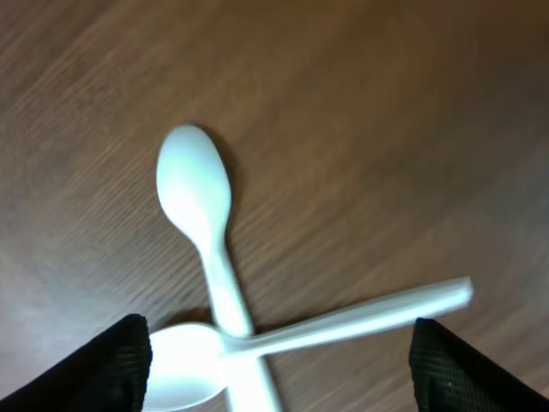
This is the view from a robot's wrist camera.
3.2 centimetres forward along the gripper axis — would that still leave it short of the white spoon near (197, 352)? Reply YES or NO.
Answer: YES
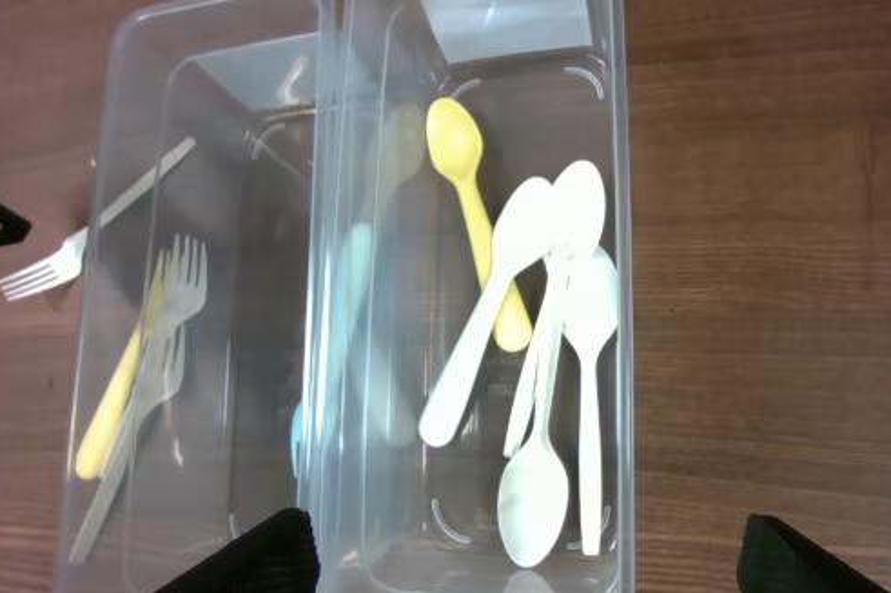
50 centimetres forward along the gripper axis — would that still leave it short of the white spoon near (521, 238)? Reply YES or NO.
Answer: NO
